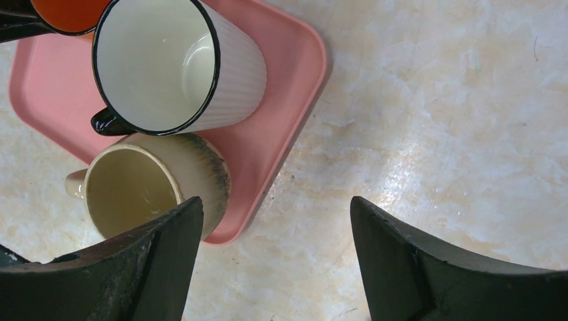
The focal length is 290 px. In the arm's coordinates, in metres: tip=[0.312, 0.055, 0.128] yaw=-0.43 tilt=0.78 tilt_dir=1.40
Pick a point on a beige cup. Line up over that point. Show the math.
Beige cup: at (170, 170)
Spot straight below the gripper: (310, 170)
Error right in the picture ≈ -0.079 m
Error up in the picture ≈ 0.010 m
Picture right, in the arm's axes = (cos(yaw), sin(yaw)) = (cos(-0.43), sin(-0.43)) = (0.909, -0.417)
Picture up, in the arm's axes = (-sin(yaw), cos(yaw)) = (0.417, 0.909)
Move = error right × picture right + error up × picture up = -0.079 × (0.909, -0.417) + 0.010 × (0.417, 0.909) = (-0.068, 0.042) m
Target = tip + move = (0.312, 0.055) + (-0.068, 0.042) = (0.244, 0.097) m
Distance to move = √((-0.068)² + 0.042²) = 0.080 m
Lined up before the move (within 0.02 m)? 0.080 ≥ 0.02, so no
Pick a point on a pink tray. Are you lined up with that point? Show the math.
Pink tray: at (53, 93)
Spot straight below the gripper: (310, 170)
Error right in the picture ≈ -0.286 m
Error up in the picture ≈ 0.075 m
Picture right, in the arm's axes = (cos(yaw), sin(yaw)) = (cos(-0.43), sin(-0.43)) = (0.909, -0.417)
Picture up, in the arm's axes = (-sin(yaw), cos(yaw)) = (0.417, 0.909)
Move = error right × picture right + error up × picture up = -0.286 × (0.909, -0.417) + 0.075 × (0.417, 0.909) = (-0.229, 0.187) m
Target = tip + move = (0.312, 0.055) + (-0.229, 0.187) = (0.083, 0.242) m
Distance to move = √((-0.229)² + 0.187²) = 0.296 m
Lined up (within 0.02 m)? 0.296 ≥ 0.02, so no
